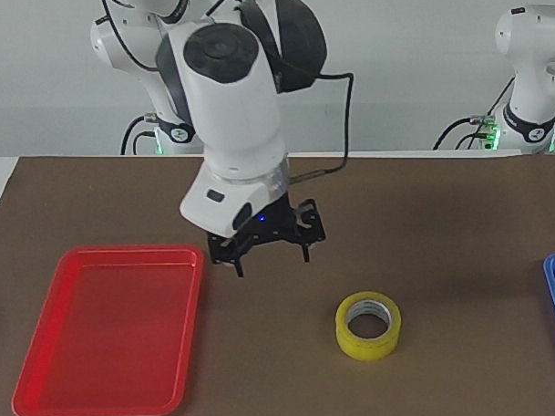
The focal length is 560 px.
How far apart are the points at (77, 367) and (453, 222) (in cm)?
74.2
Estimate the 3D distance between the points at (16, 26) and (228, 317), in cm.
125.1
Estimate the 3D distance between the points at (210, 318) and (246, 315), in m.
0.06
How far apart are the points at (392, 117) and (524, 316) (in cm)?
113.8
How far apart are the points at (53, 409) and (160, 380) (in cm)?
16.6
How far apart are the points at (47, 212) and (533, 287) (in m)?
0.98
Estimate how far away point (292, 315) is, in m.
1.01
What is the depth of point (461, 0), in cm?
162.2
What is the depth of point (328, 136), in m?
2.01
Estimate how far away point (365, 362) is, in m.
0.95
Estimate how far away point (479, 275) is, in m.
1.07
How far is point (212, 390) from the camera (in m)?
0.92
